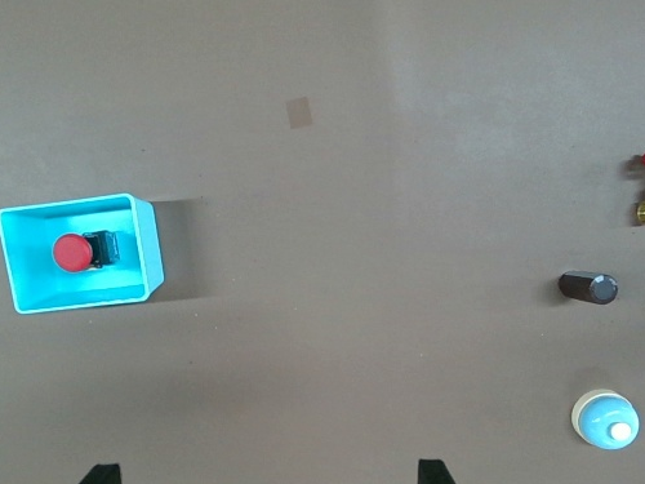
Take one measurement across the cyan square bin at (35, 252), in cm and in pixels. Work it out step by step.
True span ≈ 15.2 cm
Opposite edges: (6, 263), (157, 244)
Apparent span = √((157 − 6)² + (263 − 244)²) = 152 px
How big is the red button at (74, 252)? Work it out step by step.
True span ≈ 3.9 cm
Opposite edges: (53, 252), (92, 252)
Apparent span = 92 − 53 = 39 px
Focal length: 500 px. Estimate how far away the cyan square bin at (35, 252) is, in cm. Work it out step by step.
Distance from the camera = focal length × true span / apparent span = 500 × 15.2 / 152 = 50.0 cm
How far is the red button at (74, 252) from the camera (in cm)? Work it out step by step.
Distance from the camera = focal length × true span / apparent span = 500 × 3.9 / 39 = 50.0 cm
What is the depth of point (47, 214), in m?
0.544
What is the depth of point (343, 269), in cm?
55.8
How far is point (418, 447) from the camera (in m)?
0.586
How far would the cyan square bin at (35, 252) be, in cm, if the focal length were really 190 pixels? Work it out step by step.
Distance from the camera = focal length × true span / apparent span = 190 × 15.2 / 152 = 19.0 cm
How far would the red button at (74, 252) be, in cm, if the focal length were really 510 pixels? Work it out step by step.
Distance from the camera = focal length × true span / apparent span = 510 × 3.9 / 39 = 51.0 cm
